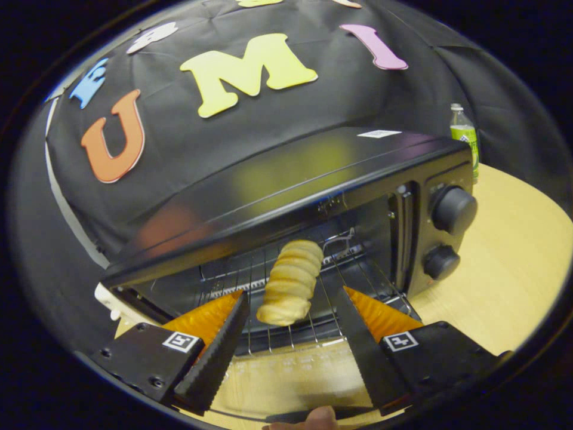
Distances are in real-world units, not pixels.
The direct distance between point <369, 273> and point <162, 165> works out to 56 centimeters.
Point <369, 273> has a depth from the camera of 20 centimeters.
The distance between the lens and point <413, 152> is 9 centimeters.
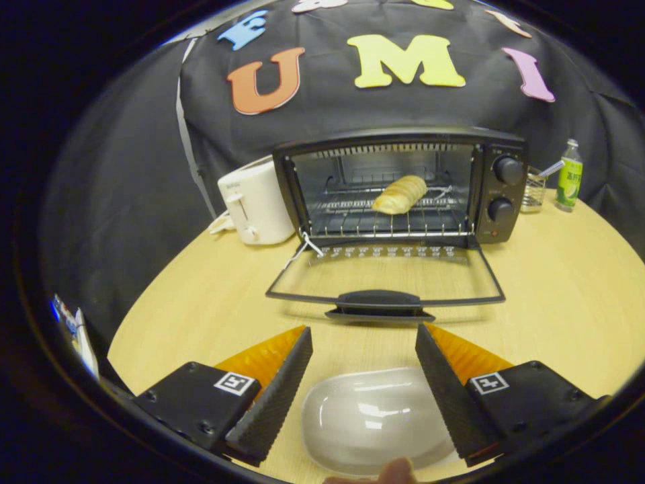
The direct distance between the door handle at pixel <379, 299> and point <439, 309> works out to 8 centimeters.
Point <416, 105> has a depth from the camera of 48 centimeters.
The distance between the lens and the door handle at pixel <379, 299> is 19 centimeters.
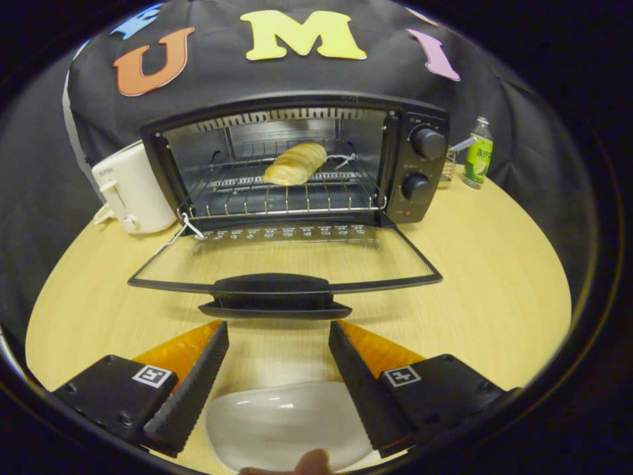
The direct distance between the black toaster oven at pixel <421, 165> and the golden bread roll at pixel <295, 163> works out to 14 centimeters.
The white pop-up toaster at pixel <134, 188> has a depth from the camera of 20 centimeters.
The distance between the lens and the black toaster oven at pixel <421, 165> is 21 centimeters.
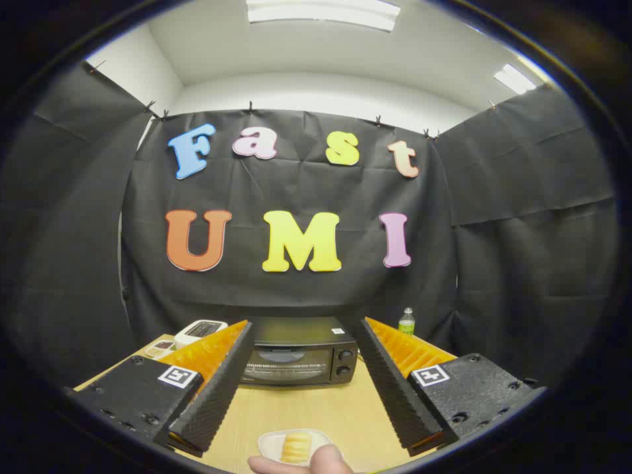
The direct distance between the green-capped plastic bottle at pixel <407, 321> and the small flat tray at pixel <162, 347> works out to 91 centimeters.
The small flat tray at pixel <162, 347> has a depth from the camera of 51 centimeters.
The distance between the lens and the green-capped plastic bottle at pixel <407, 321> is 66 centimeters.
